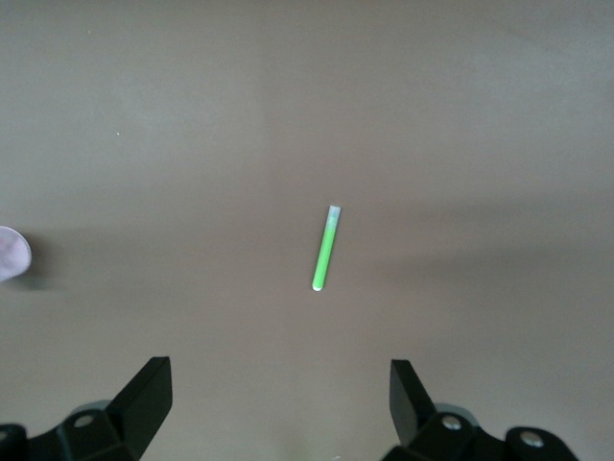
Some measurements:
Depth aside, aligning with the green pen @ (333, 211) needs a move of 0.050 metres right and 0.045 metres up.
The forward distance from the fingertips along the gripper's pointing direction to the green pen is 0.388 metres.
